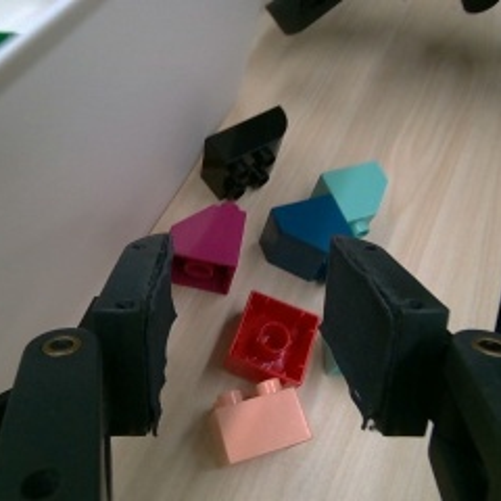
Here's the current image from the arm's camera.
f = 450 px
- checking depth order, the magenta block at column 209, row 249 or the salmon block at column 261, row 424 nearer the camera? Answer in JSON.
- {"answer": "salmon block"}
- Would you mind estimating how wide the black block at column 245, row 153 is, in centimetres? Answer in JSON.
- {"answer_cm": 4.6}
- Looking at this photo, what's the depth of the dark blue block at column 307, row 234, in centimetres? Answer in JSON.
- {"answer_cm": 20.3}
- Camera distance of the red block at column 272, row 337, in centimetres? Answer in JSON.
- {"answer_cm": 19.6}
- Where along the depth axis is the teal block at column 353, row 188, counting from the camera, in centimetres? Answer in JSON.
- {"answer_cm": 21.8}
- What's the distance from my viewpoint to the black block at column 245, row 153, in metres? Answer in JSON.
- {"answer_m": 0.221}
